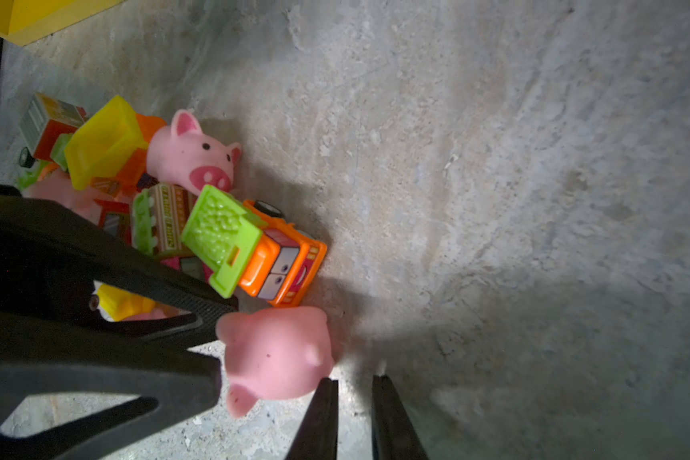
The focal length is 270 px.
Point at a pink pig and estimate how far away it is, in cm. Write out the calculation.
Position in the image: (189, 160)
Edge pixels: (154, 134), (232, 183)
Size in pixels = √((232 − 154)² + (183 − 134)²) = 92 px
Real size ≈ 4.1 cm
Depth = focal length × real size ÷ size in pixels = 270 × 4.1 ÷ 92 = 12.0 cm
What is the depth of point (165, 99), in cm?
15.9
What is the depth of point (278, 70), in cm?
12.6
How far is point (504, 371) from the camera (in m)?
0.086
